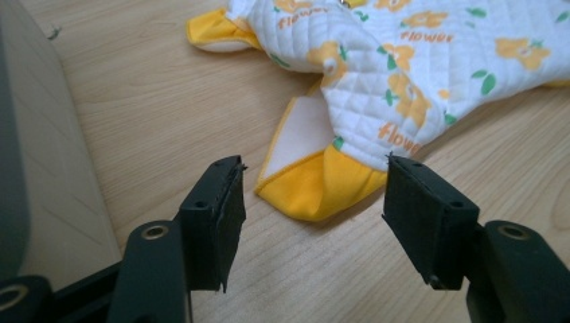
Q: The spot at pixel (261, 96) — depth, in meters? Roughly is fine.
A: 0.20 m
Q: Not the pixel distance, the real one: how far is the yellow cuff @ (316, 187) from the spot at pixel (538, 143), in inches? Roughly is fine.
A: 5 in
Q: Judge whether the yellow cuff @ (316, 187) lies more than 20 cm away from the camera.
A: No
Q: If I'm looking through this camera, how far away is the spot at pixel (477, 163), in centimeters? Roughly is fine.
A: 16 cm
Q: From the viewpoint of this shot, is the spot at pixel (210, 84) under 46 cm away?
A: Yes
